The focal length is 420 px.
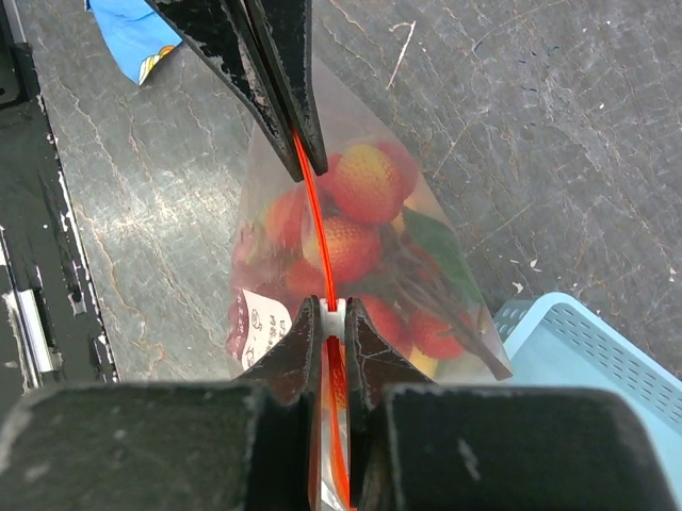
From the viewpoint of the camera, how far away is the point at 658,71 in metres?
0.38

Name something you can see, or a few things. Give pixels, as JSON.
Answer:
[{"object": "orange-red strip", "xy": [314, 207]}, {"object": "bag", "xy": [431, 287]}]

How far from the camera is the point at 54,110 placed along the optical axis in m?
0.35

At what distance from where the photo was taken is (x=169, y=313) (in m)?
0.35

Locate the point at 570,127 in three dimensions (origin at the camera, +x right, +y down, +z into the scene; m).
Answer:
(0.207, -0.117, 0.372)

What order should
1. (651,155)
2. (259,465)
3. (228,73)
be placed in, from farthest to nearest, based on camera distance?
1. (651,155)
2. (228,73)
3. (259,465)

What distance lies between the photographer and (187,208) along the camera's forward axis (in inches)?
13.89

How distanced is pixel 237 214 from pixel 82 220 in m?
0.13

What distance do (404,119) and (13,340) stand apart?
0.38 m

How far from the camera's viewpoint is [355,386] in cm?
7.3

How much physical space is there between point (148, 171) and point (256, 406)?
36.6 cm

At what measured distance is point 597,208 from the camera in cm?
36.9

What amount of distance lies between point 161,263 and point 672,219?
1.487 feet

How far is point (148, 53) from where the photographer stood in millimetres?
345

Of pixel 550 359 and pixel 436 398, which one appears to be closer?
pixel 436 398

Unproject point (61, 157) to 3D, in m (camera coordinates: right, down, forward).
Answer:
(-0.238, -0.085, 0.350)

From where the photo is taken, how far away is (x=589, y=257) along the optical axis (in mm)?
366

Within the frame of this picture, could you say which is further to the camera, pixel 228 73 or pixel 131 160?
pixel 131 160
